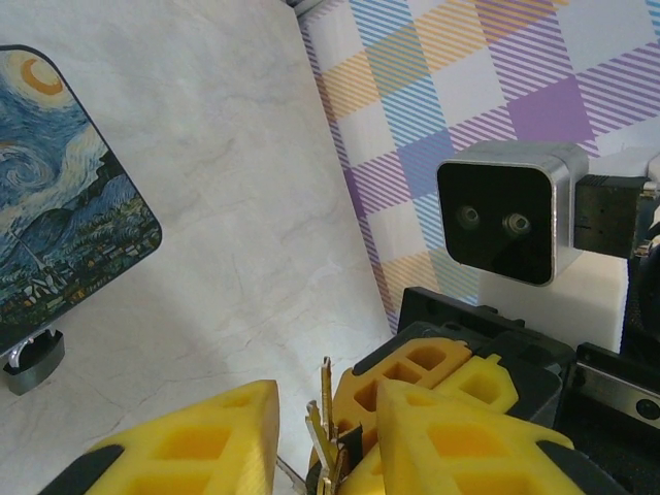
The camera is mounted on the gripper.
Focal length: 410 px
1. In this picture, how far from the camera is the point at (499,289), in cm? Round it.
16 centimeters
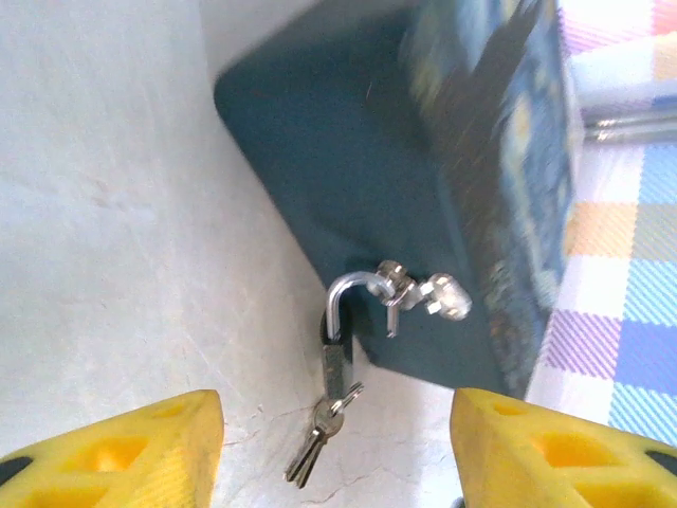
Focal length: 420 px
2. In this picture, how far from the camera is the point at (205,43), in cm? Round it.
13 centimeters
